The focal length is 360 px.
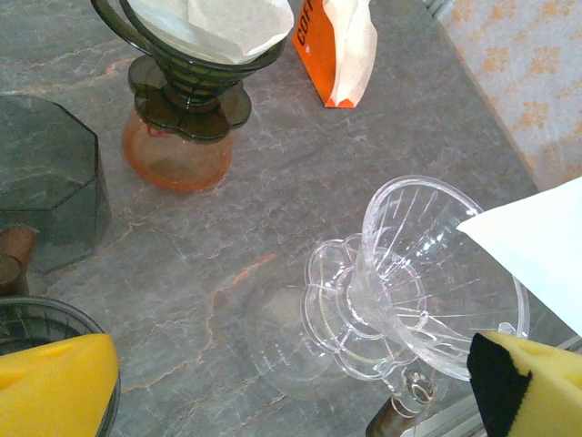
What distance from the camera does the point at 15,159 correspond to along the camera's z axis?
0.207 m

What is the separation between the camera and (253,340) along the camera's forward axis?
0.312 metres

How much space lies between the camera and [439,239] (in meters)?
0.222

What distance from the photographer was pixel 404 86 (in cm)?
59.3

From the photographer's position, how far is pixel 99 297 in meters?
0.279

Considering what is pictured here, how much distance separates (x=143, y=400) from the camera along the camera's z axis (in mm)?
261

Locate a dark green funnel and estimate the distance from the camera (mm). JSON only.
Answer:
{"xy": [195, 68], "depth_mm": 214}

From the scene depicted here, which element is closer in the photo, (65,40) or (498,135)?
(65,40)

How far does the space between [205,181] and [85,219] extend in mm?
136

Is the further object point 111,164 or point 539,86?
point 539,86

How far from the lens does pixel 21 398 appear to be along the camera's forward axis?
0.064m

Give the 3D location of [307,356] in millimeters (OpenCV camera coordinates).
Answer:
(19, 125, 326)

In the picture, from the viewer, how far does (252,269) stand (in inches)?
13.41

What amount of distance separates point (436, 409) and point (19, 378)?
383mm

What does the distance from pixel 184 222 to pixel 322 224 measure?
0.150m

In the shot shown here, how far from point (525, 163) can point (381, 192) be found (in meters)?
0.650

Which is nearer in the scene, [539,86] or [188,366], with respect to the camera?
[188,366]

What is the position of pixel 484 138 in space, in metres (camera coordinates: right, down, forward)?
(0.348, -0.142, 0.624)
